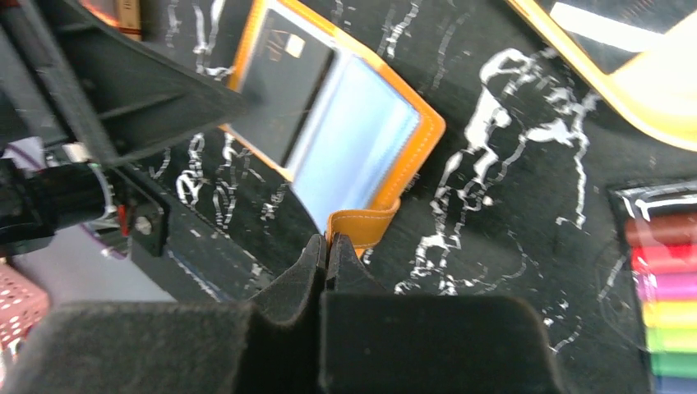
1. How much length does the black credit card have? Use centimetres. No need to be exact. Leave out the unit.
8
2. how far away is the black credit card at [291, 59] from the card holder at [339, 126]
Use centimetres. No need to be exact. Leave out the unit.
5
3. Where along the depth axis is the black credit card, counting from the camera? Use centimetres. No need to be exact. Leave out the unit.
22
